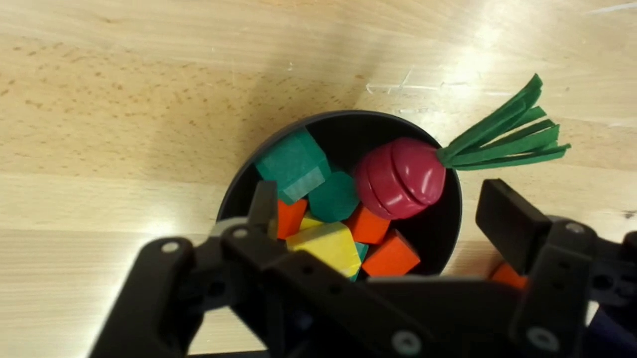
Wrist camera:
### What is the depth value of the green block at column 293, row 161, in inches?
8.3

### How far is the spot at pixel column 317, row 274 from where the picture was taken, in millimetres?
87

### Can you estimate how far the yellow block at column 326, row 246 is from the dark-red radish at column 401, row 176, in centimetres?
6.6

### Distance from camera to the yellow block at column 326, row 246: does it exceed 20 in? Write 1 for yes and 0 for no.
0

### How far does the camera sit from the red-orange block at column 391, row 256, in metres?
0.278

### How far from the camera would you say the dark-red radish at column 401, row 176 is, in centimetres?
22.1

